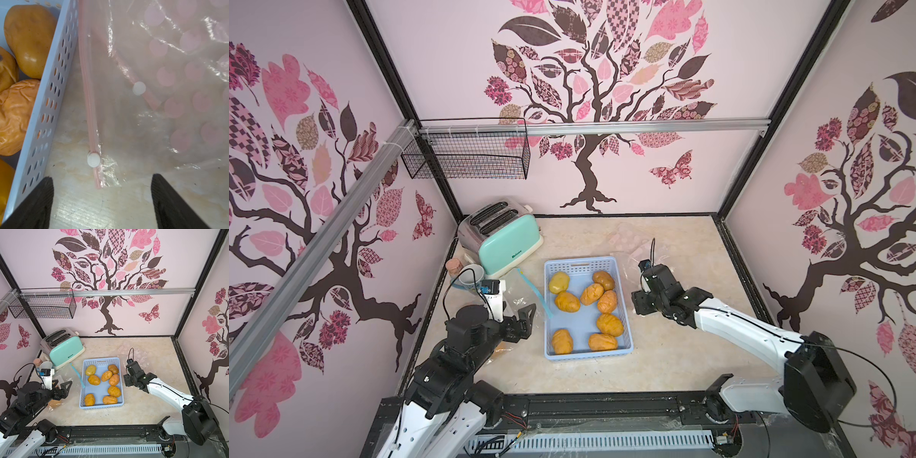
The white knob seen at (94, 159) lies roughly 3.8 inches from the fingertips.
